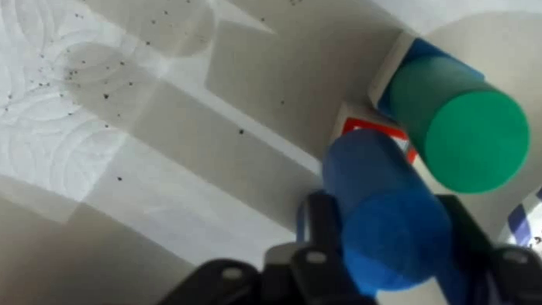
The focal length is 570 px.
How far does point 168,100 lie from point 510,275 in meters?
0.16

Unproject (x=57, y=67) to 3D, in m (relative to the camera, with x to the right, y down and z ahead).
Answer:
(-0.089, -0.035, 0.239)

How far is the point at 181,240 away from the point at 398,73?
0.13 metres

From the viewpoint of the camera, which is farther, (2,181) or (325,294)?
(2,181)

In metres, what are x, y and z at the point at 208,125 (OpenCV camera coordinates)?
(-0.026, -0.011, 0.244)

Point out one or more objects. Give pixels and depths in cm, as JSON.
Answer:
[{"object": "blue cylindrical block", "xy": [397, 250], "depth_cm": 15.0}, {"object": "green cylindrical block", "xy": [476, 141], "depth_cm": 14.5}]

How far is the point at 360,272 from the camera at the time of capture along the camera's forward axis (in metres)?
0.15

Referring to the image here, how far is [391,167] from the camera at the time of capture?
16.7 cm

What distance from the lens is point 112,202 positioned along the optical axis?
0.843 ft

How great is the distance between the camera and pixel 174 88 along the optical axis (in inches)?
9.44

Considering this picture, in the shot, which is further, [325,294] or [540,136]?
[540,136]

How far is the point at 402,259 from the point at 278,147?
105 mm

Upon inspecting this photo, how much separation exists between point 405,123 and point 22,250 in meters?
0.19

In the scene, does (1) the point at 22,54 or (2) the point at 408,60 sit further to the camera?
(1) the point at 22,54

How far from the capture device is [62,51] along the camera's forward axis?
23.7cm

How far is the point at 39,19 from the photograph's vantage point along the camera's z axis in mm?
233

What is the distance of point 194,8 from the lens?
22.9 centimetres

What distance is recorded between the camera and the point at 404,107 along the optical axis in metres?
0.17
